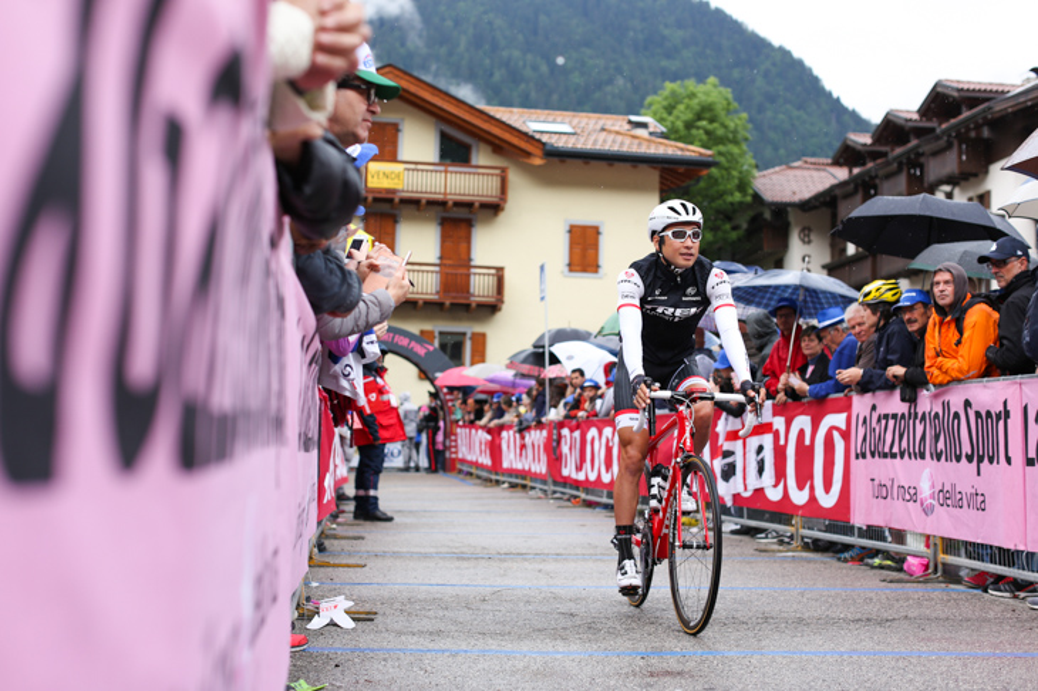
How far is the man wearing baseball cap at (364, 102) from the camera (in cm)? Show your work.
Opposite edges: (366, 43), (346, 148)
Actual span ≈ 36.6 cm
Span in the image = √((366 − 346)² + (148 − 43)²) = 107 px
Focal length ≈ 1100 px
Distance from the camera = focal length × actual span / span in the image = 1100 × 36.6 / 107 = 376.3 cm
